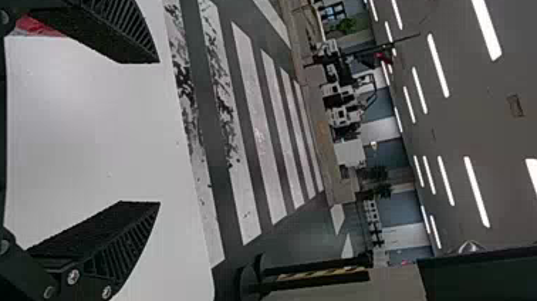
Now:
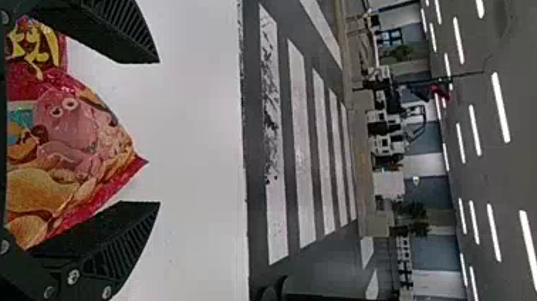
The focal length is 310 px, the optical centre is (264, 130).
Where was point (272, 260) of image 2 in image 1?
[245, 240]
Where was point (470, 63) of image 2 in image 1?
[408, 27]
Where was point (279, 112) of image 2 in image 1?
[232, 96]
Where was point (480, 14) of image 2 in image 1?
out of view
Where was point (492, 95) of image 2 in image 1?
[429, 56]
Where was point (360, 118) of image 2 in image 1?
[314, 93]
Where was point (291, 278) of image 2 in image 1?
[268, 255]
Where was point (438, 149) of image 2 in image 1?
[390, 113]
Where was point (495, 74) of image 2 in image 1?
[430, 35]
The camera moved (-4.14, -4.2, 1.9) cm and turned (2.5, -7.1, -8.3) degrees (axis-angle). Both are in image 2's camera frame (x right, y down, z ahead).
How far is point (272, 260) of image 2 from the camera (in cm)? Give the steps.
Same point in image 1: (245, 240)
Lens distortion: small
With the camera's turn undone = (245, 240) rotated by (-2.5, 7.1, 8.3) degrees = (266, 254)
Disparity in x = 266 − 272 = -6 px, too small to triangulate
Depth by eye ≈ 241.2 cm
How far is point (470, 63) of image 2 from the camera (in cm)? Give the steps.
Same point in image 1: (408, 27)
Lens distortion: small
With the camera's turn undone = (408, 27) rotated by (-2.5, 7.1, 8.3) degrees = (469, 61)
Disparity in y = 61 − 63 = -2 px, too small to triangulate
Depth by eye ≈ 708.3 cm
